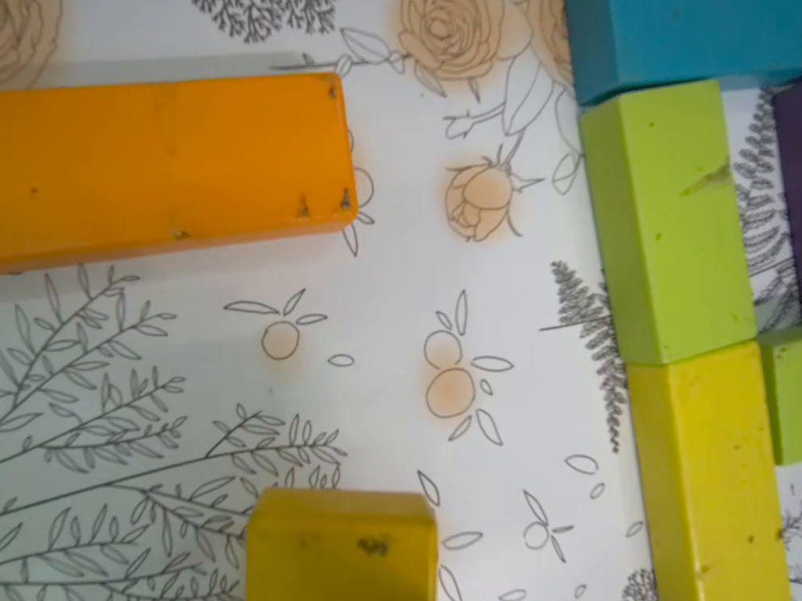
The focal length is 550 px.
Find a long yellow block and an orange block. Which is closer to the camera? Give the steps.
Long yellow block: pixel (698, 401), depth ~ 13.2 cm
Orange block: pixel (28, 179), depth ~ 9.8 cm
Depths: 9.8 < 13.2
Closer: orange block
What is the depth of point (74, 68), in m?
0.11
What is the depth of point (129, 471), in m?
0.11
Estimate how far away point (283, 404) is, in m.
0.12
